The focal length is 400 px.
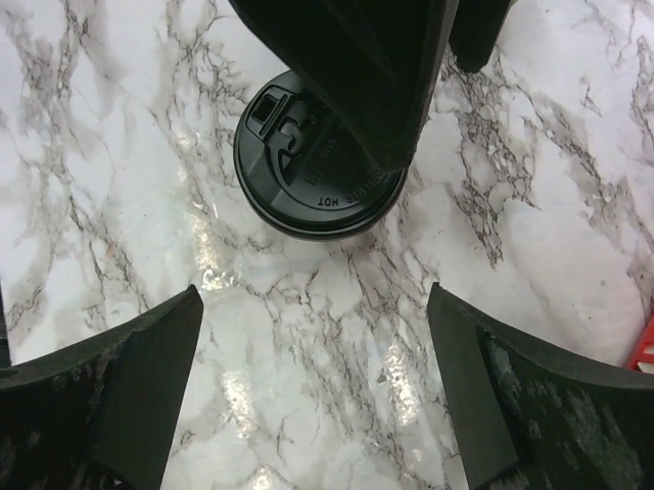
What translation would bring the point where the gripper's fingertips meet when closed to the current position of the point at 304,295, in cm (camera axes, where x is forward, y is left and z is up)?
(15.5, 1.3, -1.7)

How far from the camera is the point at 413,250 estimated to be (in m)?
0.305

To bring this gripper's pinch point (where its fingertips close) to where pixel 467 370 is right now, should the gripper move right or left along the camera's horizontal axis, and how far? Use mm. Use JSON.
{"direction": "right", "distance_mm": 43}

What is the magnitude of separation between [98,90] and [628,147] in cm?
42.6

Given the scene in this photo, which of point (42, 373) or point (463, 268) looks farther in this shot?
point (463, 268)

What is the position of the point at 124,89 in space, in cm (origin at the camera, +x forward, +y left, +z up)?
(32.5, 16.8, 12.9)

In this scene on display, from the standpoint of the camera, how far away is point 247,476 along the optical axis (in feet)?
0.960

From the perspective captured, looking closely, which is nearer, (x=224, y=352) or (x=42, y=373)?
(x=42, y=373)

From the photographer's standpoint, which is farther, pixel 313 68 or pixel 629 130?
pixel 629 130

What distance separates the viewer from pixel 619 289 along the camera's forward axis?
0.297 m

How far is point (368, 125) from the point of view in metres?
0.132

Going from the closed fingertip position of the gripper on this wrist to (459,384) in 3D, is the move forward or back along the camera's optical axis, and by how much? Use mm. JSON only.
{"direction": "back", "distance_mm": 35}

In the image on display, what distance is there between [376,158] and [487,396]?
8.4cm

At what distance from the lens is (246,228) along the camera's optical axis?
1.020 feet

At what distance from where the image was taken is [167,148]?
12.57 inches

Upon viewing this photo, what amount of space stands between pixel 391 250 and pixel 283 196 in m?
0.137

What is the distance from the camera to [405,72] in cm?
11.2

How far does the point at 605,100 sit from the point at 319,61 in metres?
0.297

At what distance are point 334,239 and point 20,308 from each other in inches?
10.72

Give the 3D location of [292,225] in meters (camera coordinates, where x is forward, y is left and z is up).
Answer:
(0.193, 0.018, 0.011)

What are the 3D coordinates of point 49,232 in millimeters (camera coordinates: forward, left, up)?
(316, 223, 12)

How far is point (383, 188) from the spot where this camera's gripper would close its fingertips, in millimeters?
72

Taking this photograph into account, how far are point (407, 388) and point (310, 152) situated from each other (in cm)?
19.3

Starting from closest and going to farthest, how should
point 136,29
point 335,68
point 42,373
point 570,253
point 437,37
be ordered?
point 42,373 < point 437,37 < point 335,68 < point 570,253 < point 136,29

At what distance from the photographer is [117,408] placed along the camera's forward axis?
0.297 ft

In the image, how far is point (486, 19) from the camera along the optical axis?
0.574 ft

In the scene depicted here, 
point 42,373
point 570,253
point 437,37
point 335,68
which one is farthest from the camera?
point 570,253
